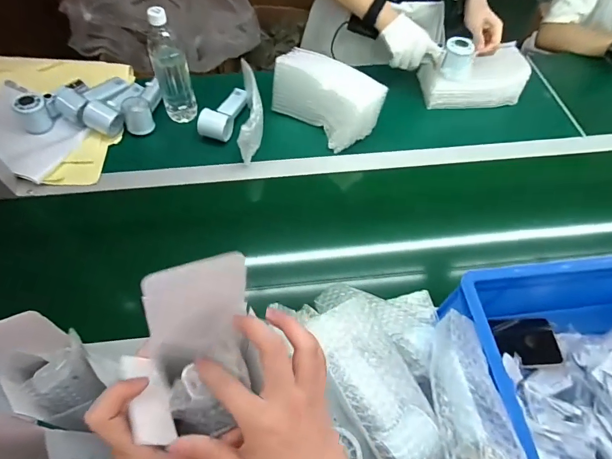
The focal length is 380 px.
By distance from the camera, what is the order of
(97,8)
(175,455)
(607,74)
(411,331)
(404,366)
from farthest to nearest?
(97,8) → (607,74) → (411,331) → (404,366) → (175,455)

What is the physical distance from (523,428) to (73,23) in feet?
5.81

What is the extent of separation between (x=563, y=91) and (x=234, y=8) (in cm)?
111.5

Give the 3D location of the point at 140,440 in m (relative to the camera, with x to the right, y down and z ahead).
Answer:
(-0.099, 0.126, 0.215)

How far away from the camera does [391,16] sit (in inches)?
31.93

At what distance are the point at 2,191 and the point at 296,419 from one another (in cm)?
74.8

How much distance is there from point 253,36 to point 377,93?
101.0 centimetres

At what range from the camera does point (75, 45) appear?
142.7cm

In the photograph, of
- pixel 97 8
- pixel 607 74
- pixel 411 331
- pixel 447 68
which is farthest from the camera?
pixel 97 8

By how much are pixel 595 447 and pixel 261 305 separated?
18.10 inches

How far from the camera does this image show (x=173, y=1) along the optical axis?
155.2 centimetres

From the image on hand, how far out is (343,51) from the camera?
99.2 centimetres

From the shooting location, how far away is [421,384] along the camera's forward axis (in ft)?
1.45

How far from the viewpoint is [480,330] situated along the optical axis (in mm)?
449

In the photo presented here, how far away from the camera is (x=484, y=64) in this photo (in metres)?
0.86

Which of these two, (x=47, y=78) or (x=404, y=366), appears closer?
(x=404, y=366)

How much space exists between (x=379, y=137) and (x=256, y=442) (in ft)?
2.98

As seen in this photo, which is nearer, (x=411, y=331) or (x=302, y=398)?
(x=302, y=398)

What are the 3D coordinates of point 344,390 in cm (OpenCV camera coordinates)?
(3.9, 16.7, 38.4)

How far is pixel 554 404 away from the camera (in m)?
0.52

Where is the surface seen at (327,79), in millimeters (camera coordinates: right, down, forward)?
(39, -279, 740)

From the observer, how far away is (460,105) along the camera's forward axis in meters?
0.90
